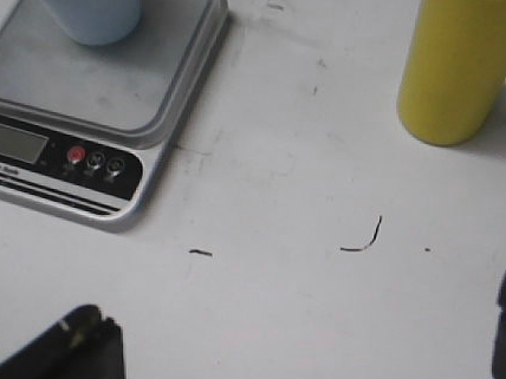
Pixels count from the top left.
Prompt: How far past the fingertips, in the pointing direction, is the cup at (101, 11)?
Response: Approx. 29.0 centimetres

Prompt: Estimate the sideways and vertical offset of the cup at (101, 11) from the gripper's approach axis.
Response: Left: 12.8 centimetres, up: 4.3 centimetres

